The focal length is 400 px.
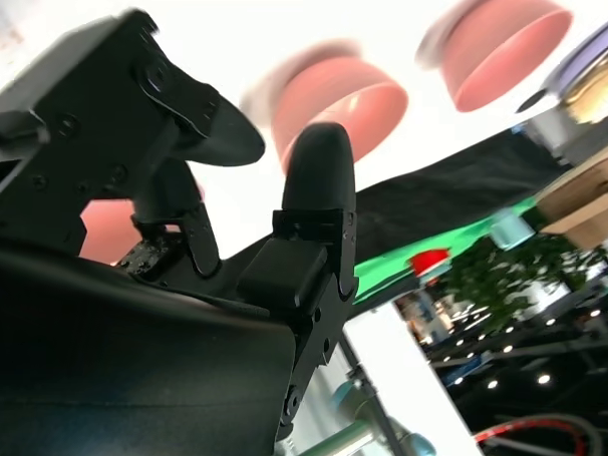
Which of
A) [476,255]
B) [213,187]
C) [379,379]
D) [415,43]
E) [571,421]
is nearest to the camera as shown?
[415,43]

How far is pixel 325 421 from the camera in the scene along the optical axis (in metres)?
1.952

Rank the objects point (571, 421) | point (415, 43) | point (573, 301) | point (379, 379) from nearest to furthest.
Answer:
point (415, 43) < point (379, 379) < point (571, 421) < point (573, 301)

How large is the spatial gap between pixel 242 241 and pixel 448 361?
5.968 m

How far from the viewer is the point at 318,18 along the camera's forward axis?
0.892 ft

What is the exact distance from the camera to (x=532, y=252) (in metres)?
3.575

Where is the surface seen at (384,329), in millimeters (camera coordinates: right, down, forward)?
(426, 534, 2084)

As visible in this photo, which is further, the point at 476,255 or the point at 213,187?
the point at 476,255

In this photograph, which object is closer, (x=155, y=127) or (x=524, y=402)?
(x=155, y=127)

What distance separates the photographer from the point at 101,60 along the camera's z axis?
7.2 centimetres

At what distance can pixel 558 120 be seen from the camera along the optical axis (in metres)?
1.512

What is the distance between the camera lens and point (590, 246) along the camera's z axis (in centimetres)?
186.6

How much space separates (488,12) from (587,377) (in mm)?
5964

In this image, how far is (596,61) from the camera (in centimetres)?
54.4

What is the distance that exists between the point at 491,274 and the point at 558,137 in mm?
2260

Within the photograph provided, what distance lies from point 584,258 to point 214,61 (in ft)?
14.047

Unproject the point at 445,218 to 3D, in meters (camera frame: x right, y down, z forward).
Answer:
(0.329, -0.021, 0.913)

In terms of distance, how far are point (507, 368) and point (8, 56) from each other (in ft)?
20.789

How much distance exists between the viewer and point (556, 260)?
11.776 feet

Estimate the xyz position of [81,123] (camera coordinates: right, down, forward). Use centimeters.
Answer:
(-4.0, -1.9, 7.1)

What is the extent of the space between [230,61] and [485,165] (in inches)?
33.52

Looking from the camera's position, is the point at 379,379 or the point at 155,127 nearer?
the point at 155,127

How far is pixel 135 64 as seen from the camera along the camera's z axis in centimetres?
7.8
